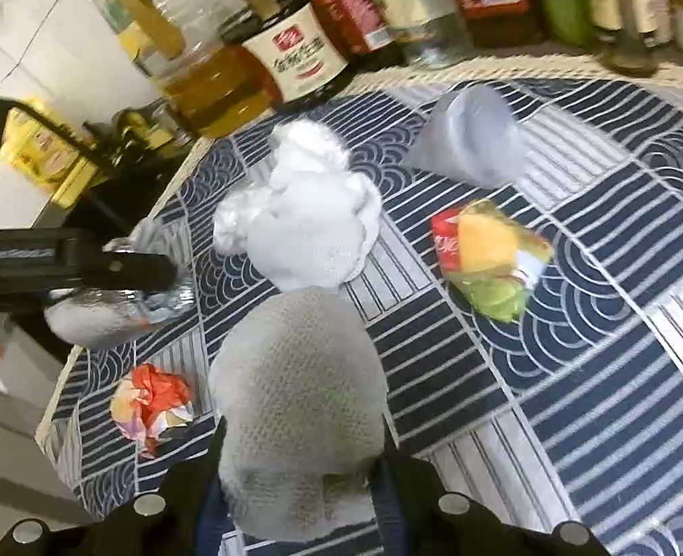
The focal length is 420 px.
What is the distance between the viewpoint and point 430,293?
210mm

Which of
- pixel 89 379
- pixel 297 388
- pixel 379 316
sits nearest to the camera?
pixel 297 388

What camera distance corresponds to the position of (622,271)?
16.5 cm

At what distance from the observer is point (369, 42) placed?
1.143 ft

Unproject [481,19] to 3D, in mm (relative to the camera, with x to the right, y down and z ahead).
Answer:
(125, -225, 294)

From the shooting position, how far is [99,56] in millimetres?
543

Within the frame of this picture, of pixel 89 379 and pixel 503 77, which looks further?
pixel 89 379

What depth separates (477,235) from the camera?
0.190m

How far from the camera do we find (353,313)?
126 mm

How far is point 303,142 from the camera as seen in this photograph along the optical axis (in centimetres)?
26.2

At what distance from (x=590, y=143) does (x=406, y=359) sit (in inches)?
6.94

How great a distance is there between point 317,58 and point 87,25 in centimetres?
44.8

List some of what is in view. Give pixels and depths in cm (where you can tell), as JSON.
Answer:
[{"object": "grey paper towel wad", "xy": [300, 412], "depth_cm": 9.4}, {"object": "clear plastic cup", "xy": [472, 136]}, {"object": "red-yellow snack wrapper", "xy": [492, 257], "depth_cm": 17.6}, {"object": "crumpled orange wrapper", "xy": [155, 406], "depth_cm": 20.1}]

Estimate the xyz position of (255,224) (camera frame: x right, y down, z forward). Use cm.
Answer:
(-5.0, -3.2, 23.8)

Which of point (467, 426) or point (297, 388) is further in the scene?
point (467, 426)

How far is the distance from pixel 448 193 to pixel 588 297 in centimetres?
10.7

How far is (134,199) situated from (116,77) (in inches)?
9.04

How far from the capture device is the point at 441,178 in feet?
0.827
